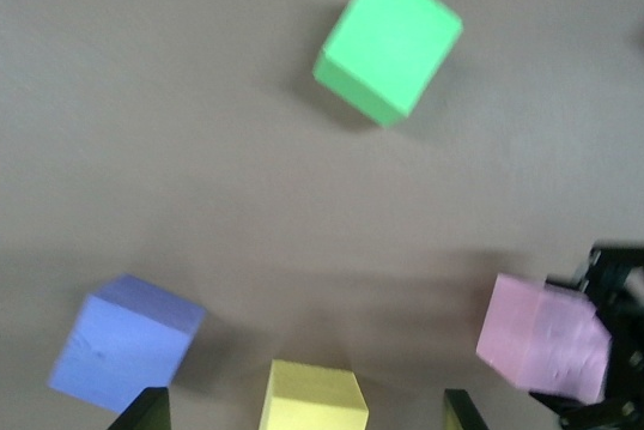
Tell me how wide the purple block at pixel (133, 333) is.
6 centimetres
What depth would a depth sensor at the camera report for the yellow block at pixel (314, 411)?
27 centimetres
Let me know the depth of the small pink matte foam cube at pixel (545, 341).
29 centimetres
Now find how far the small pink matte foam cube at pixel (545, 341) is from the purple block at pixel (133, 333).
25 centimetres
